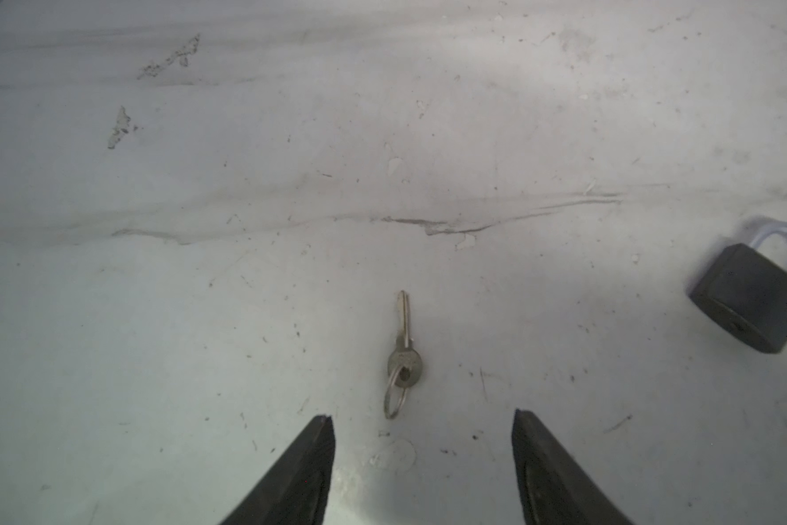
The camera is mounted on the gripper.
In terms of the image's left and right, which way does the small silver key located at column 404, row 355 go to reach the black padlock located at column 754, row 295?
Right.
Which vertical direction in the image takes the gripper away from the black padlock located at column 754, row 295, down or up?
Down.
